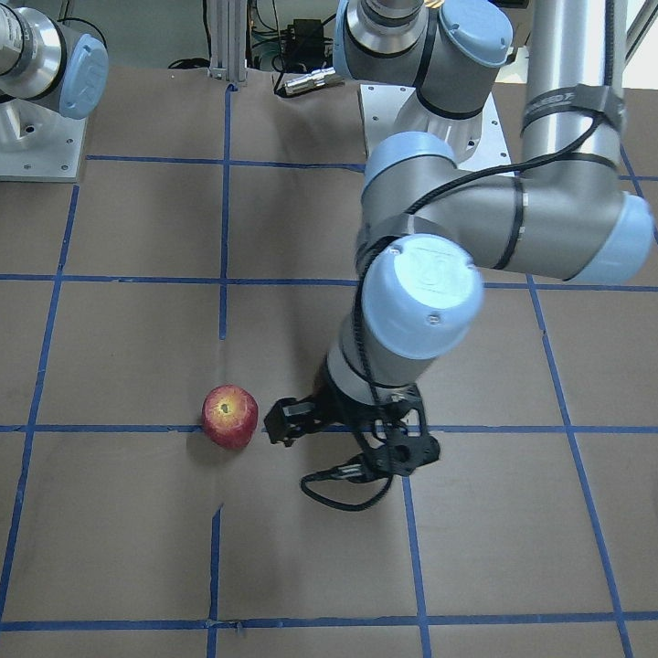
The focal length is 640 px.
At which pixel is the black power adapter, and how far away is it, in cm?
(304, 38), 221.9 cm
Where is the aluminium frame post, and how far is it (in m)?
(228, 18), 1.088 m
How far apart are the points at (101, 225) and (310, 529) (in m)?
0.572
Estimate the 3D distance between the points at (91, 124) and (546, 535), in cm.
96.0
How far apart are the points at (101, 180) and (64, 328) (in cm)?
28.3
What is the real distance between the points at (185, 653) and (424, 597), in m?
0.288
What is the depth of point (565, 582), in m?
0.774
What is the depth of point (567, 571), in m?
0.783
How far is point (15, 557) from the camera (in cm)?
76.4
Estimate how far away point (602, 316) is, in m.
0.973
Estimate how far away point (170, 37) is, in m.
2.291
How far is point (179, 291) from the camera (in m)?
0.959
